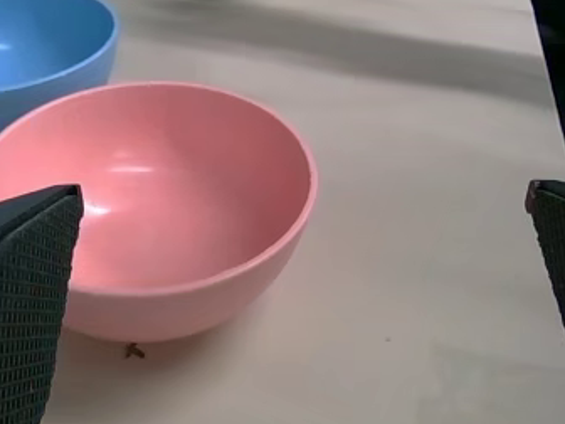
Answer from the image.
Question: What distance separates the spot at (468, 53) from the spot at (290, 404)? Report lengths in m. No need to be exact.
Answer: ~0.32 m

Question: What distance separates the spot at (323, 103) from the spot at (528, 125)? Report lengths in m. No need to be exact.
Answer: ~0.13 m

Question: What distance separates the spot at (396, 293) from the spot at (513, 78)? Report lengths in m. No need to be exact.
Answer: ~0.23 m

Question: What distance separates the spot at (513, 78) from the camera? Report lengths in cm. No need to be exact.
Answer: ~45 cm

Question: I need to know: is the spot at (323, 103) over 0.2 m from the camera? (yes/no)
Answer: yes

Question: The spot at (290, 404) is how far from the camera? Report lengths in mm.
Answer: ~252 mm

